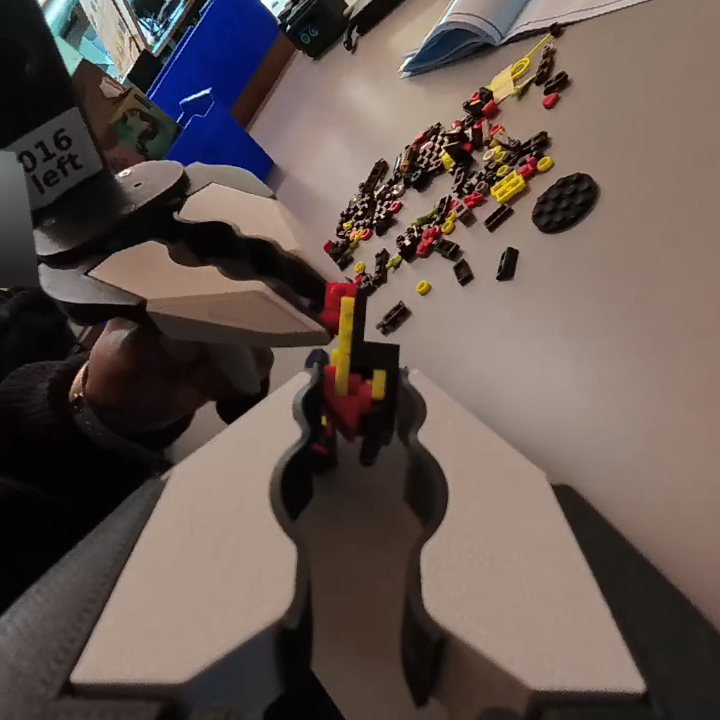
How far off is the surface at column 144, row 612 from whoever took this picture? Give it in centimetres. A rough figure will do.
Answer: 7 cm
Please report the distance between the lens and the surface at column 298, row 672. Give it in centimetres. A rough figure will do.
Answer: 7 cm
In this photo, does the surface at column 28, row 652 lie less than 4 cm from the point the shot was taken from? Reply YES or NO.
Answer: NO
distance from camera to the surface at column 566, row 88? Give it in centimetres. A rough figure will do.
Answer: 34 cm
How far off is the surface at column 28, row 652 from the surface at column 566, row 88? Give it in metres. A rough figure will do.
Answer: 0.37 m
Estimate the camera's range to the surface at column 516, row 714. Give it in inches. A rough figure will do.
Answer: 2 in
